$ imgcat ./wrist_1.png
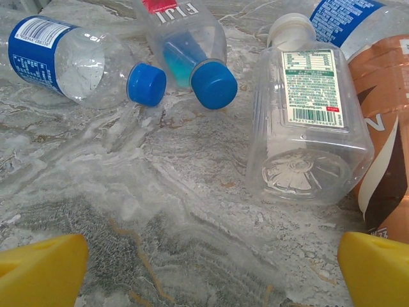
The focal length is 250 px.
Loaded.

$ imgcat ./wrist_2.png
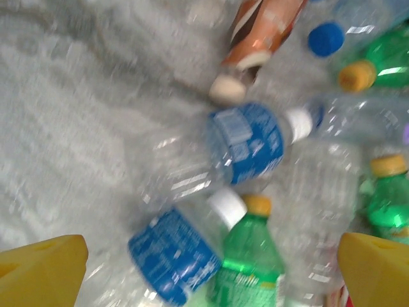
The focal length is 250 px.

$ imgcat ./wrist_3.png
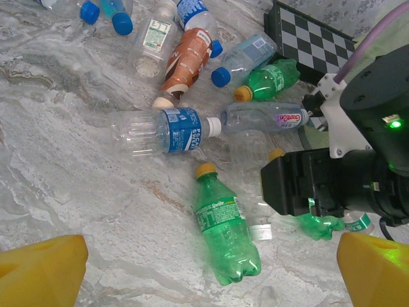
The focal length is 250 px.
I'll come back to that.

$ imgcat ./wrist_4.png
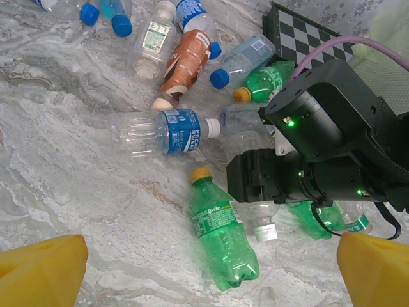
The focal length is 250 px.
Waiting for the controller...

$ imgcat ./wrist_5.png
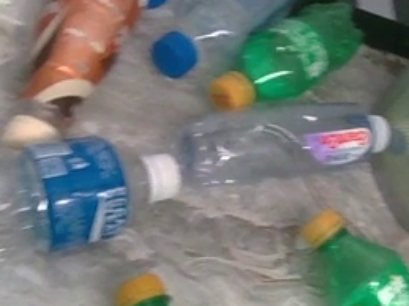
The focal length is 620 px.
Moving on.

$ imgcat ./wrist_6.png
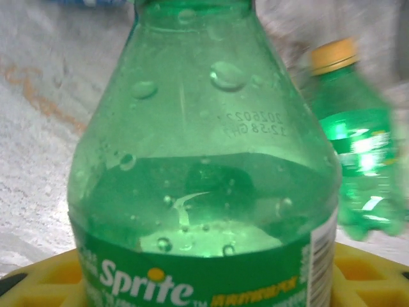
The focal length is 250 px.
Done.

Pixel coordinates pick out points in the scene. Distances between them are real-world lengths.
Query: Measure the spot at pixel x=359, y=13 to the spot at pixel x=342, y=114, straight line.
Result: Approximately 111 millimeters
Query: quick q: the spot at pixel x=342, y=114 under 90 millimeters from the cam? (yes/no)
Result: No
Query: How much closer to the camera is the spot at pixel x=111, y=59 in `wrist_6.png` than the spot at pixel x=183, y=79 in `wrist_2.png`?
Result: 78 millimeters
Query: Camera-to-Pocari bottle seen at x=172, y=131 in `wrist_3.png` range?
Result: Approximately 334 millimeters
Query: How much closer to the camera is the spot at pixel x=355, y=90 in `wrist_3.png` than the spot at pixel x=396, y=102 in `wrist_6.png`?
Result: 92 millimeters
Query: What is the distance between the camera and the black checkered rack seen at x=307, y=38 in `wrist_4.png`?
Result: Approximately 595 millimeters
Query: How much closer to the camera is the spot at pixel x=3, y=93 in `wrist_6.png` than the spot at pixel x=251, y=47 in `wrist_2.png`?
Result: 67 millimeters
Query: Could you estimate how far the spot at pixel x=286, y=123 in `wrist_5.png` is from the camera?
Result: Approximately 447 millimeters
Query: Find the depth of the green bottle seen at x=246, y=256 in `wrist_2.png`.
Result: Approximately 205 millimeters
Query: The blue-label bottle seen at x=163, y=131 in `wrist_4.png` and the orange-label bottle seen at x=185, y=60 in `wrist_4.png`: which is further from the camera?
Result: The orange-label bottle
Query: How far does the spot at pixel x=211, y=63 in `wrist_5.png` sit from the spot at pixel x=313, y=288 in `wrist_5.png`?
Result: Approximately 189 millimeters
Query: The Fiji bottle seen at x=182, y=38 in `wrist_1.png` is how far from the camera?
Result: Approximately 200 millimeters
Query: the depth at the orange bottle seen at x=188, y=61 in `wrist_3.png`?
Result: Approximately 398 millimeters
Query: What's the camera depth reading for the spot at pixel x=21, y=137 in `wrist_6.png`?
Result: Approximately 164 millimeters
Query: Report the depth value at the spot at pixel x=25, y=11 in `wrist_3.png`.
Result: Approximately 387 millimeters
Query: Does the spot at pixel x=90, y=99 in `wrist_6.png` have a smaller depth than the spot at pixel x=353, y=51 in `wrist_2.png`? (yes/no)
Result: Yes
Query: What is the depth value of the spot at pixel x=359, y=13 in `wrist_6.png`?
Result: Approximately 219 millimeters
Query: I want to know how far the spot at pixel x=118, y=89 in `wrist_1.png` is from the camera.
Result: Approximately 199 millimeters
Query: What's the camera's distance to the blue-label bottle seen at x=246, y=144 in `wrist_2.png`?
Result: Approximately 191 millimeters
